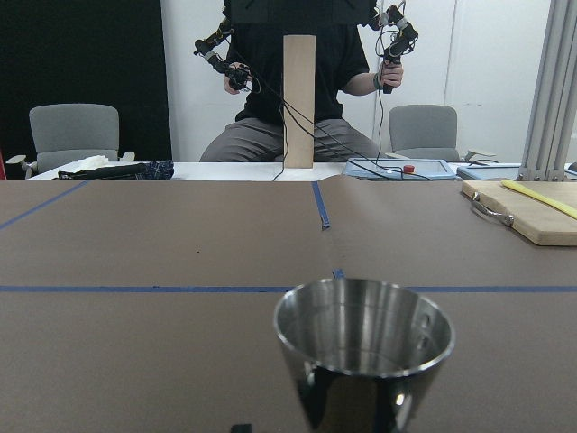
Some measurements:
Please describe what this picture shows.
The picture shows a shiny metal cup above a brown surface marked with blue tape, with a seated person holding handheld mechanical devices and two grey office chairs in the background.
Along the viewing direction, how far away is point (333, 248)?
Approximately 461 millimetres.
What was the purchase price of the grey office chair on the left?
The price of the chair cannot be determined from the photo.
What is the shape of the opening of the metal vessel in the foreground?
The opening of the vessel is round.
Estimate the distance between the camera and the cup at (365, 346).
Approximately 136 millimetres.
